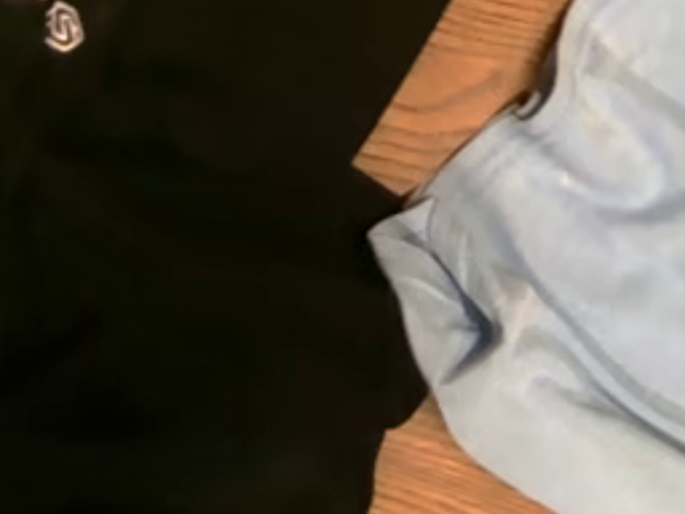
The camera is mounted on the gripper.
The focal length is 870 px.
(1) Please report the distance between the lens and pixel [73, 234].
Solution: 31.4 centimetres
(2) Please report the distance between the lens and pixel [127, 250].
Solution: 31.9 centimetres
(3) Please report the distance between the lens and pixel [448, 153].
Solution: 34.8 centimetres
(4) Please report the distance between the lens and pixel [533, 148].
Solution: 34.7 centimetres
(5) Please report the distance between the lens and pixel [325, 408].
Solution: 33.2 centimetres
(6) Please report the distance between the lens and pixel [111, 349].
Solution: 30.6 centimetres
